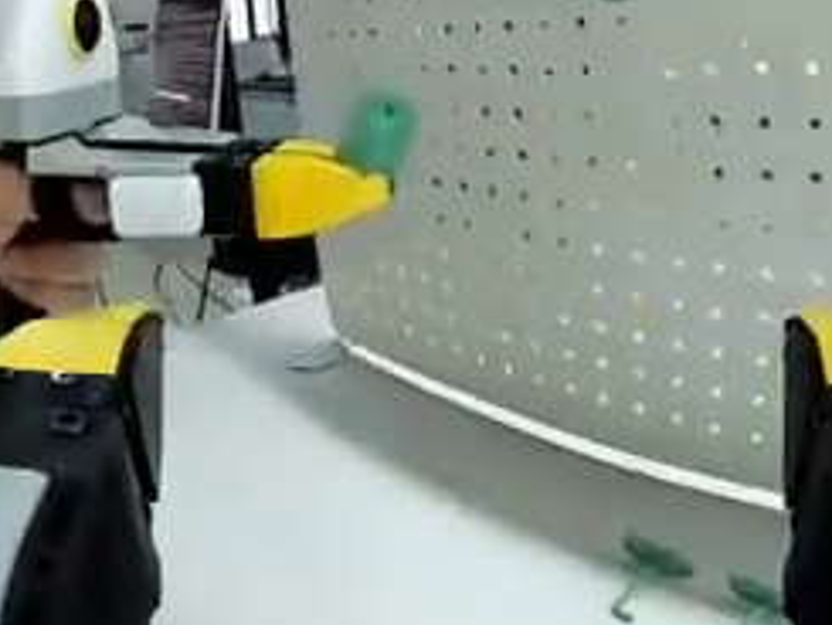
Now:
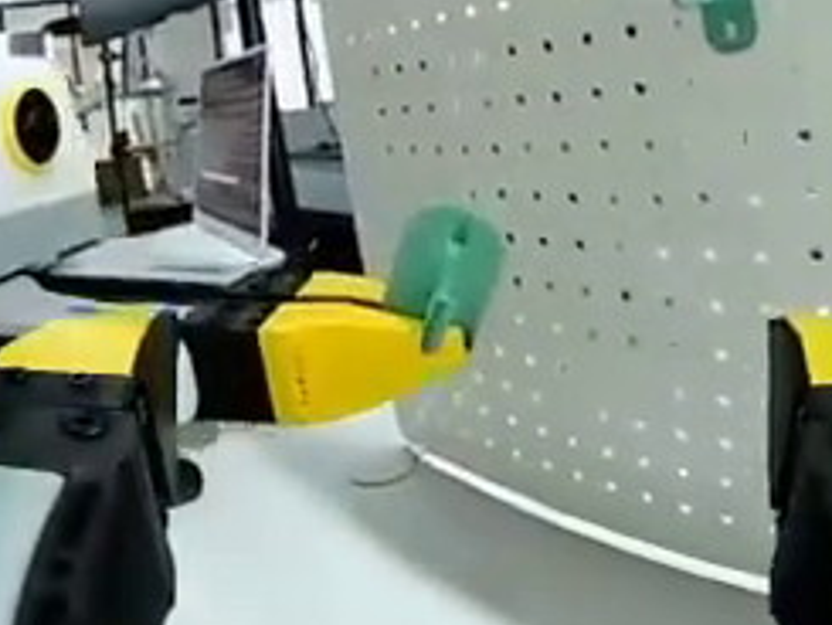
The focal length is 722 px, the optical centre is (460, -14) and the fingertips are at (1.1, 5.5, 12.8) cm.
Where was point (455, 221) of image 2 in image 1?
[386, 101]
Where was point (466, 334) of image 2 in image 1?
[391, 180]
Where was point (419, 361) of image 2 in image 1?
[357, 193]
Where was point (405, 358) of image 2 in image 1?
[349, 191]
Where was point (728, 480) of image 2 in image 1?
[603, 361]
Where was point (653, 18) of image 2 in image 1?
out of view
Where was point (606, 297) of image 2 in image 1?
[510, 199]
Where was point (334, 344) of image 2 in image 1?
[300, 182]
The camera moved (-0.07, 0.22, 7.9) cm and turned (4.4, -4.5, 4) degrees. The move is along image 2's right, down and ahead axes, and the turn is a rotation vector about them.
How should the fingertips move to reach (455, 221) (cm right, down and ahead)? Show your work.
Same point in image 1: (386, 101)
Lens distortion: too large to triangulate
Depth ~ 17.2 cm
Right of the camera ~ -0.1 cm
Down from the camera ~ 5.8 cm
From the fingertips = (right, down, depth) - fingertips = (-0.1, 5.8, 17.2) - (1.1, 5.5, 12.8) = (-1.2, 0.3, 4.4) cm
If I closed now, would that point be between the fingertips? no
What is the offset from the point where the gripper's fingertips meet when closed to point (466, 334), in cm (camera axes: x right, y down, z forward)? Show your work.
Same point in image 1: (391, 180)
Lens distortion: too large to triangulate
Depth ~ 16.5 cm
Right of the camera ~ 0.2 cm
Down from the camera ~ 8.7 cm
From the fingertips = (right, down, depth) - fingertips = (0.2, 8.7, 16.5) - (1.1, 5.5, 12.8) = (-0.9, 3.2, 3.7) cm
If I closed now, would that point be between the fingertips? no
